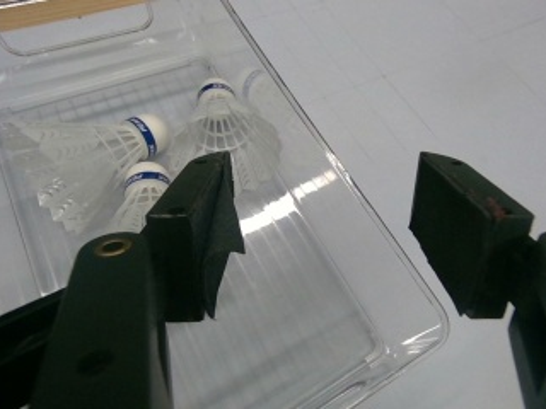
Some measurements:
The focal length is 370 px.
<question>Camera-to-pixel (302, 304) range? [m] Roughly is fine.</question>
<answer>0.21</answer>
<question>Where along the depth axis is pixel (369, 312), counting from the camera? [m] Roughly is fine.</question>
<answer>0.21</answer>
<question>What's the z-distance of pixel (268, 115) from the camera? [m] Roughly is fine.</question>
<answer>0.27</answer>
<question>whether pixel (348, 120) is farther from the viewer than pixel (391, 290)
Reply YES or NO.</question>
<answer>YES</answer>
<question>Depth reading at pixel (275, 210)? [m] Roughly is fine.</question>
<answer>0.24</answer>
<question>Pixel (415, 17) — depth? [m] Roughly is fine.</question>
<answer>0.34</answer>
<question>Roughly how far is pixel (268, 115) from pixel (302, 304) in the actual scene? [m] Roughly is fine.</question>
<answer>0.14</answer>
<question>Between pixel (391, 290) and pixel (415, 17), what's the distance? [m] Roughly is fine.</question>
<answer>0.27</answer>
